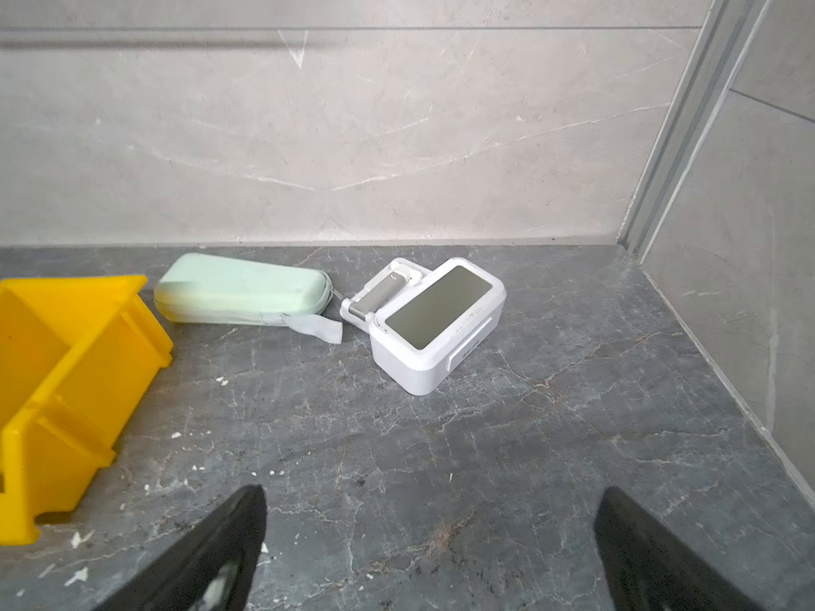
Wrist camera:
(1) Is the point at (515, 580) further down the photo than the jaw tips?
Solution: Yes
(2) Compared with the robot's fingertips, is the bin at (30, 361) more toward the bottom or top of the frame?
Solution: Top
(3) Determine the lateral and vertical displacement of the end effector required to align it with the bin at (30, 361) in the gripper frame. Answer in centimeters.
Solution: Left: 35.8 cm, then down: 9.2 cm
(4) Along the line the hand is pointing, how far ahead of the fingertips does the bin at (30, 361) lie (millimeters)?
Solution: 192 mm
